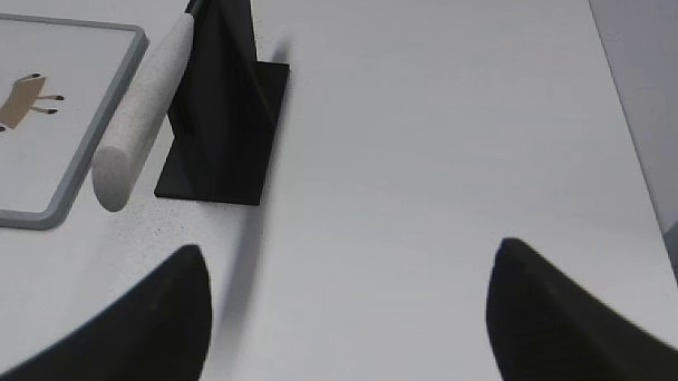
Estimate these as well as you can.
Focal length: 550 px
Is the statement 'the handle at (145, 109) is to the left of the gripper, as the camera sees it' false or true?
[A] true
[B] false
Answer: A
If the goal is to get the handle at (145, 109) nearer the photo's vertical midline, should I tap its left or right side?
[A] left
[B] right
Answer: A
